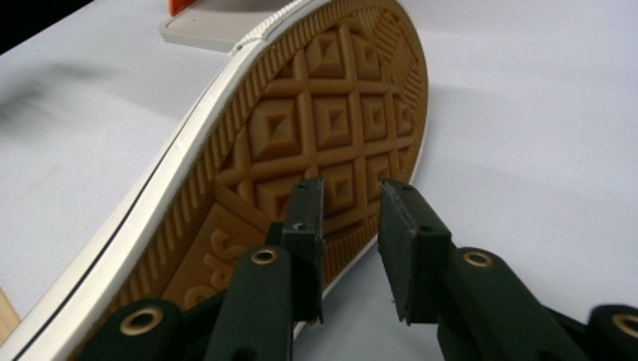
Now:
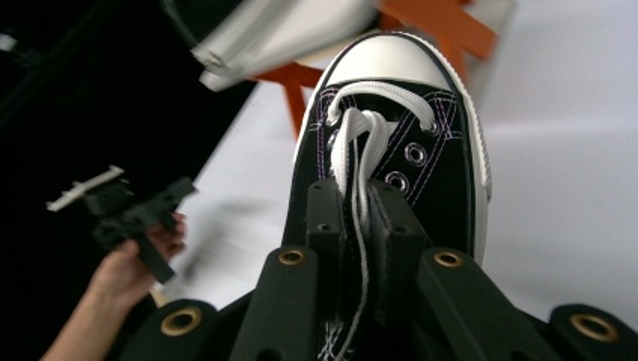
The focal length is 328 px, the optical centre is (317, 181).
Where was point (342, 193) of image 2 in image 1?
moved
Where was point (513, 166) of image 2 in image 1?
hidden
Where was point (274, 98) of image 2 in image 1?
out of view
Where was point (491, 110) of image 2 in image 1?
hidden
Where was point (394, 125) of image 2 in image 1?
out of view
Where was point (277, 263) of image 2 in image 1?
on the gripper
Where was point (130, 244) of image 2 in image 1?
out of view
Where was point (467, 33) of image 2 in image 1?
out of view
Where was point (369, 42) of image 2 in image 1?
out of view
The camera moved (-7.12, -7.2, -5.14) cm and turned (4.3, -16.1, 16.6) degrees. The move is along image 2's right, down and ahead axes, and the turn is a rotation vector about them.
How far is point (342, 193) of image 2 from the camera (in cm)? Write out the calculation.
In image 1: it moved, so can't triangulate
Depth ≈ 10.5 cm
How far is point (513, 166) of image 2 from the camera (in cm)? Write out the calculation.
In image 1: hidden, so can't triangulate
Depth ≈ 27.0 cm
